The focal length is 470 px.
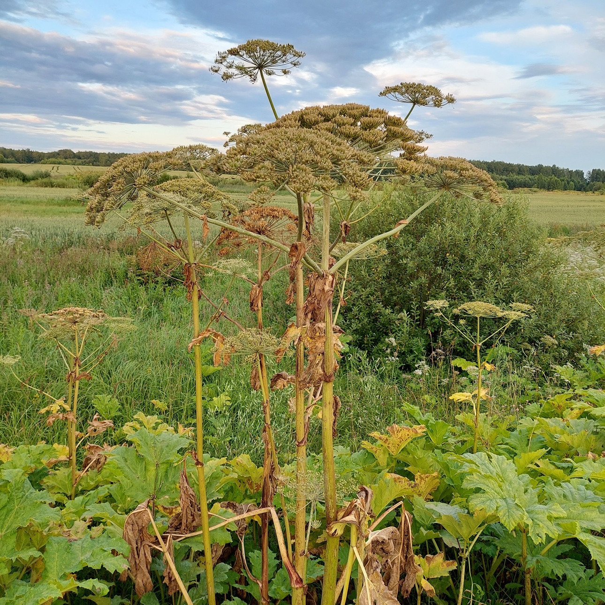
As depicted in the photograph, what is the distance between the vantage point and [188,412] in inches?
182

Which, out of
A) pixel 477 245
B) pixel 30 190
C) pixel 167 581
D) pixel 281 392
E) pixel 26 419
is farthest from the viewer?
pixel 30 190

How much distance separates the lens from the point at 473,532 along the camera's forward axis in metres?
1.97

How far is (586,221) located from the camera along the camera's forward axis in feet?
82.1

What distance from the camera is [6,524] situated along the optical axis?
5.39ft

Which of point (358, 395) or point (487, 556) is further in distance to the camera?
point (358, 395)

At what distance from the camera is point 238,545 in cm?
223

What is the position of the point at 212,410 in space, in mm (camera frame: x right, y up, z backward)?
(-805, -965, -4254)

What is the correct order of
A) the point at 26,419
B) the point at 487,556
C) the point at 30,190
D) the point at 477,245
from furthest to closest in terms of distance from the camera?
the point at 30,190 → the point at 477,245 → the point at 26,419 → the point at 487,556

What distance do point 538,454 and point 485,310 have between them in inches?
40.0

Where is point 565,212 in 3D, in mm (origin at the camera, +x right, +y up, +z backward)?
(18129, 6215, -32656)

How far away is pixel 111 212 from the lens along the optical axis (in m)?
1.95

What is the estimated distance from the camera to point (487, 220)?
6.25 metres

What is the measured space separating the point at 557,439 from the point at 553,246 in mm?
4660

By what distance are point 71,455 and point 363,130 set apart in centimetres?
207

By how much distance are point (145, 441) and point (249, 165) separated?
1343 mm

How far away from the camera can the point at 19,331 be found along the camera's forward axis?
557 centimetres

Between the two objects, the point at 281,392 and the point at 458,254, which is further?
the point at 458,254

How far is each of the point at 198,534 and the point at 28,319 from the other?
5396 millimetres

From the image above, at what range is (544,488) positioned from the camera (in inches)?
79.3

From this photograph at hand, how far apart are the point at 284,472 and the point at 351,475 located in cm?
32

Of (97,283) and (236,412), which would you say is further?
(97,283)

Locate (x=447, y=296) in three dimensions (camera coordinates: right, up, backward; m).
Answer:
(1.86, 0.08, -6.09)
